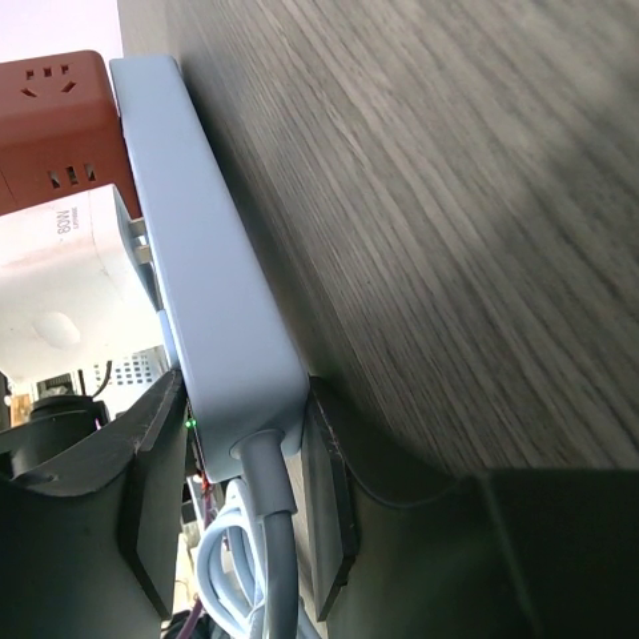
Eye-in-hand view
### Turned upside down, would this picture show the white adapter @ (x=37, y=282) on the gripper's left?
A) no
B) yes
A

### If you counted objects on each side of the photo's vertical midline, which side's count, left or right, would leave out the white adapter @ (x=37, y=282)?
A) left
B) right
B

